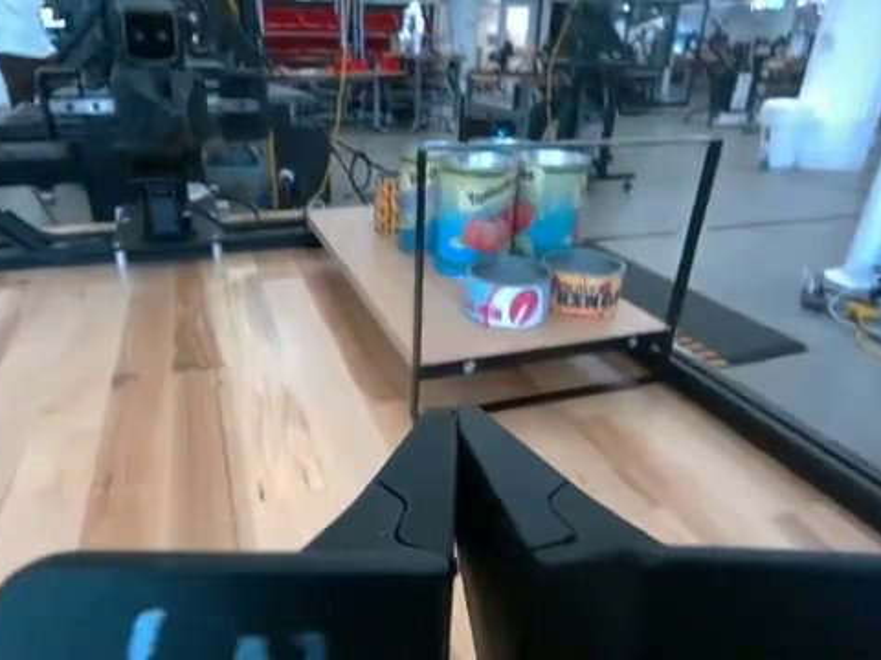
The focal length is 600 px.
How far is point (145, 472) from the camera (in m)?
0.35
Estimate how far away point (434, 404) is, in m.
0.41
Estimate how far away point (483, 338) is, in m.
0.42
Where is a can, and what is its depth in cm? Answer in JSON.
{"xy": [479, 173], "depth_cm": 48.7}
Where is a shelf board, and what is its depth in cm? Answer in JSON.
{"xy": [377, 266], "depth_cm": 55.4}
